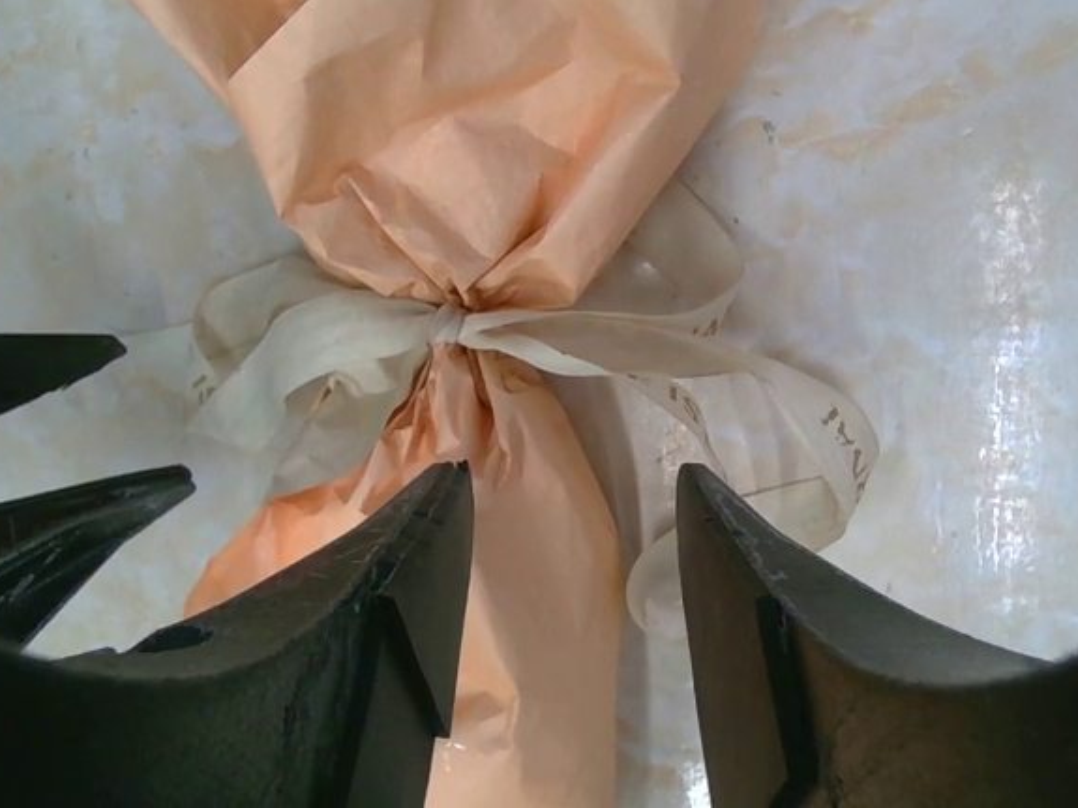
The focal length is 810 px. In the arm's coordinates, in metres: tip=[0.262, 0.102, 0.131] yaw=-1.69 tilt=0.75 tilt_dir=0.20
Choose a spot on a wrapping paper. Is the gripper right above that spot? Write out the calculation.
Wrapping paper: at (469, 62)
Going straight down, the gripper lands at: (654, 393)
Error right in the image ≈ -0.040 m
Error up in the image ≈ 0.084 m
Image right, in the arm's axes = (cos(yaw), sin(yaw)) = (cos(-1.69), sin(-1.69)) = (-0.119, -0.993)
Image up, in the arm's axes = (-sin(yaw), cos(yaw)) = (0.993, -0.119)
Move = error right × image right + error up × image up = -0.040 × (-0.119, -0.993) + 0.084 × (0.993, -0.119) = (0.088, 0.030) m
New position = tip + move = (0.262, 0.102) + (0.088, 0.030) = (0.350, 0.132) m
Distance to move = √(0.088² + 0.030²) = 0.093 m
Lined up (within 0.02 m)? 0.093 ≥ 0.02, so no
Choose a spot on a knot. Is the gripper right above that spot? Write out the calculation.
Knot: at (447, 319)
Going straight down, the gripper lands at: (654, 393)
Error right in the image ≈ -0.057 m
Error up in the image ≈ 0.019 m
Image right, in the arm's axes = (cos(yaw), sin(yaw)) = (cos(-1.69), sin(-1.69)) = (-0.119, -0.993)
Image up, in the arm's axes = (-sin(yaw), cos(yaw)) = (0.993, -0.119)
Move = error right × image right + error up × image up = -0.057 × (-0.119, -0.993) + 0.019 × (0.993, -0.119) = (0.026, 0.054) m
New position = tip + move = (0.262, 0.102) + (0.026, 0.054) = (0.288, 0.156) m
Distance to move = √(0.026² + 0.054²) = 0.060 m
Lined up (within 0.02 m)? 0.060 ≥ 0.02, so no
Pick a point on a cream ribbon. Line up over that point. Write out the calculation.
Cream ribbon: at (310, 347)
Going straight down, the gripper lands at: (654, 393)
Error right in the image ≈ -0.094 m
Error up in the image ≈ 0.011 m
Image right, in the arm's axes = (cos(yaw), sin(yaw)) = (cos(-1.69), sin(-1.69)) = (-0.119, -0.993)
Image up, in the arm's axes = (-sin(yaw), cos(yaw)) = (0.993, -0.119)
Move = error right × image right + error up × image up = -0.094 × (-0.119, -0.993) + 0.011 × (0.993, -0.119) = (0.022, 0.092) m
New position = tip + move = (0.262, 0.102) + (0.022, 0.092) = (0.284, 0.194) m
Distance to move = √(0.022² + 0.092²) = 0.095 m
Lined up before the move (within 0.02 m)? 0.095 ≥ 0.02, so no
